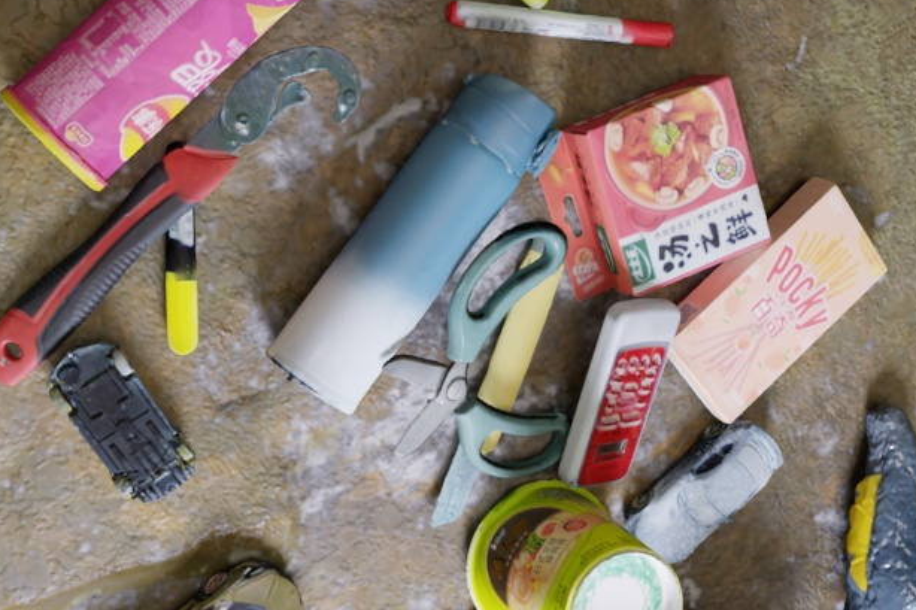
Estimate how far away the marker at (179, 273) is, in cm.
79.8
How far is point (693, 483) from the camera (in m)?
0.924
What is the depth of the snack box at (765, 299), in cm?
92.3
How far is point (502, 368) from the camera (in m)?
0.871
